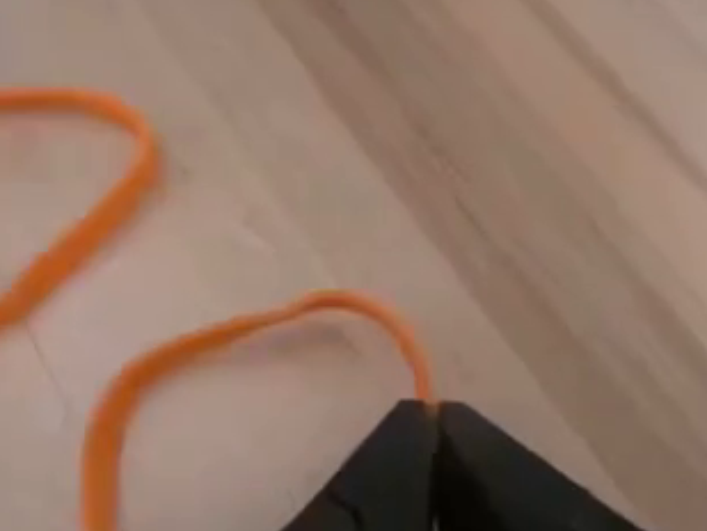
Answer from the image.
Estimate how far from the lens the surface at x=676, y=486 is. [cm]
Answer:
11.4cm
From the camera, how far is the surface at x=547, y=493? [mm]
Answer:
73mm
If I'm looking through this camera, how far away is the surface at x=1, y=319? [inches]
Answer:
5.1in
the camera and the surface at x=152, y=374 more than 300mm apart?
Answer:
no
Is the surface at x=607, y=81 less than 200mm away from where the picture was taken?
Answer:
yes
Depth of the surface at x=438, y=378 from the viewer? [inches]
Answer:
4.8in
